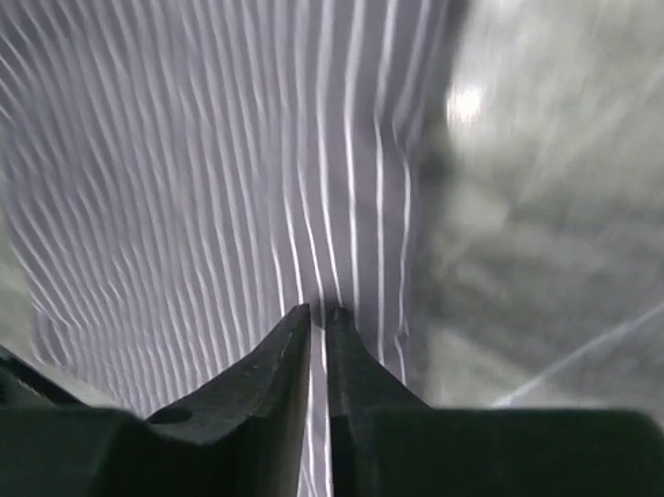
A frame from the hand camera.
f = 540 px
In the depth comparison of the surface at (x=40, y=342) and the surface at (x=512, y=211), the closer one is the surface at (x=512, y=211).
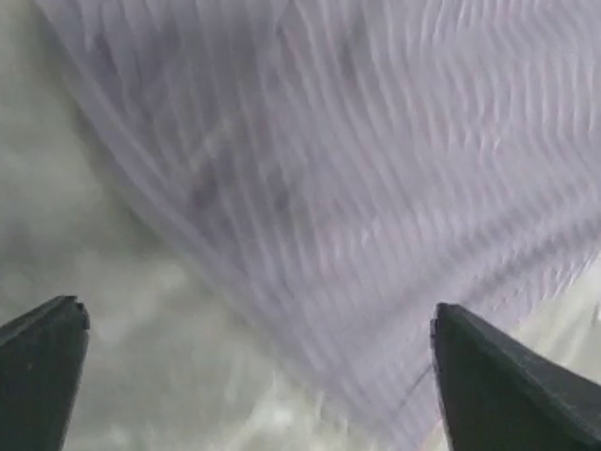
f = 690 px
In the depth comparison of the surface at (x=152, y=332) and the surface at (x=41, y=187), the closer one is the surface at (x=41, y=187).
